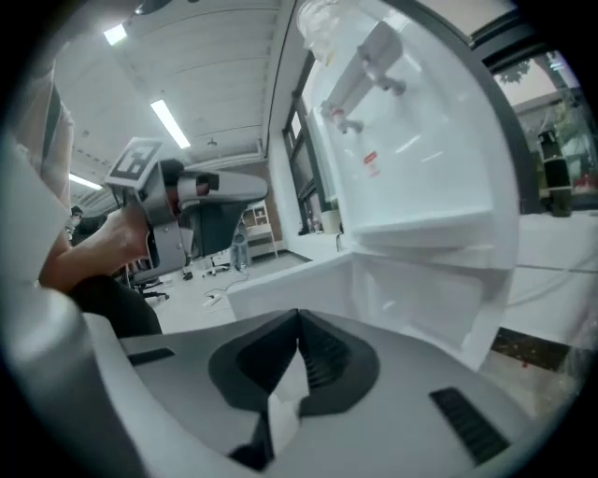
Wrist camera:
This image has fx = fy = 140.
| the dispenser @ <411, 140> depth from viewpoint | 142 mm. |
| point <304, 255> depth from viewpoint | 2037 mm. |
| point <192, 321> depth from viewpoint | 815 mm. |
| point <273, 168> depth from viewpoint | 2833 mm. |
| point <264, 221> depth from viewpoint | 3306 mm. |
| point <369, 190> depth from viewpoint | 250 mm. |
